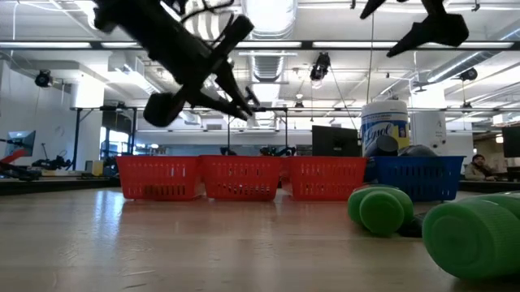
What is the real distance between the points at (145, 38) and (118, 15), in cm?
3.7
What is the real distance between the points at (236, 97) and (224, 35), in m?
0.078
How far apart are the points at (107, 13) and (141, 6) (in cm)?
4.1
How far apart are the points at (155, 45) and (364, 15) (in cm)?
27.8
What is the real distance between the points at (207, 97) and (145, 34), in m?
0.101
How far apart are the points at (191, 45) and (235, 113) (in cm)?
10.2
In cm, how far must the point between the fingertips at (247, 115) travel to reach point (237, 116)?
1.7
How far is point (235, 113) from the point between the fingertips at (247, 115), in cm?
2.0
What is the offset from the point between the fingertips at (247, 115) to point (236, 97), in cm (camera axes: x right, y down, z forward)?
-1.4, -2.1, -2.7
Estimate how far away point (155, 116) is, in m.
0.349
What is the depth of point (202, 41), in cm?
35.9
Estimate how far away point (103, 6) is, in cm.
30.6
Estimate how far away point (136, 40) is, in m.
0.323
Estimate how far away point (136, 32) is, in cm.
31.3
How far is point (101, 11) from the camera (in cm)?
30.6
